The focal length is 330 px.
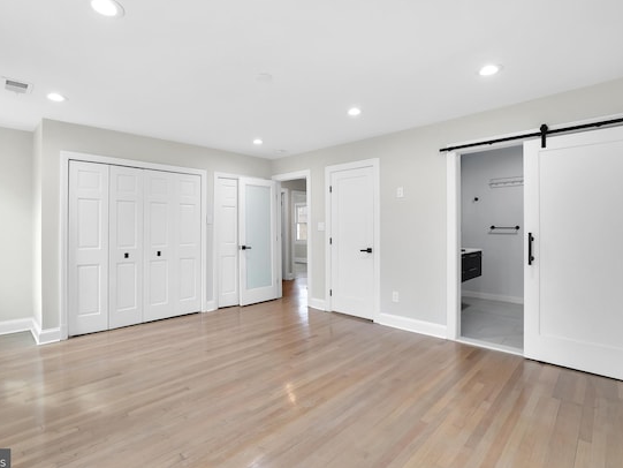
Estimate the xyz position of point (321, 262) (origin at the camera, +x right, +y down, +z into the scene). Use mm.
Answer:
(156, 446, 5217)

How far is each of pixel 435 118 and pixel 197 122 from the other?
2.80 meters

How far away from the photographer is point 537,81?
2866mm

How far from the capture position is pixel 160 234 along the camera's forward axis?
4.52 metres

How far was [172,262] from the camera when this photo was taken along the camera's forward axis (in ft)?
15.2

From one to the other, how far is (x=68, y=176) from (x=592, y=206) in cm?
541

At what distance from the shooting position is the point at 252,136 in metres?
4.45

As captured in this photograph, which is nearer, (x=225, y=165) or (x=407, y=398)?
(x=407, y=398)

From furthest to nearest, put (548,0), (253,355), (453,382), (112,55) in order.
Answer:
(253,355)
(453,382)
(112,55)
(548,0)

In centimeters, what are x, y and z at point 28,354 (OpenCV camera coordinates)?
(-293, 124, 329)

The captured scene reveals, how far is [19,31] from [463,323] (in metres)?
5.24

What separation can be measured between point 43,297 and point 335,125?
3934mm

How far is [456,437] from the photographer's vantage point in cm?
207

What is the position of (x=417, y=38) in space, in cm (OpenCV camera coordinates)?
(70, -131, 219)

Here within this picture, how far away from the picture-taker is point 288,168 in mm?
5689

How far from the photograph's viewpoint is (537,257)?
3240 millimetres

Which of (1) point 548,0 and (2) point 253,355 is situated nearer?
(1) point 548,0

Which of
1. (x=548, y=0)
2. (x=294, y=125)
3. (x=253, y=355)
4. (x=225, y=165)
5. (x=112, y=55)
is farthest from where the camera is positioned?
(x=225, y=165)

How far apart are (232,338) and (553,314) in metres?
3.29

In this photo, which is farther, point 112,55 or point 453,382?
point 453,382

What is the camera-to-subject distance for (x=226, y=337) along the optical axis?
12.6ft

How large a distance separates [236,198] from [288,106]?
2385mm

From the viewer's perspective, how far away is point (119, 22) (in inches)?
75.9
